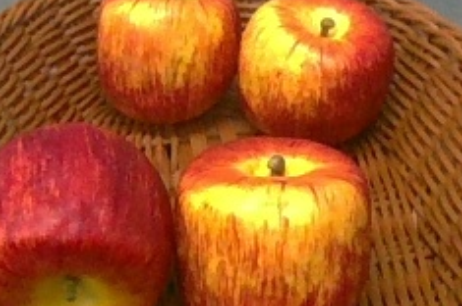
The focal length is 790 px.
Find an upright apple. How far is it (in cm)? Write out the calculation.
Location: (274, 242)
Edges: (177, 247), (370, 247)
Apparent size = 370 - 177 = 193 px
Actual size: about 6.2 cm
Distance from the camera = focal length * actual size / apparent size = 790 * 6.2 / 193 = 25.4 cm
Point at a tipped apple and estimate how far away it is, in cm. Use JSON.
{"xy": [67, 236], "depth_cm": 22.9}
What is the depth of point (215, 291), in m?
0.247
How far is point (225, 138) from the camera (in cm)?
38.3
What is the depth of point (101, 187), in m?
0.239
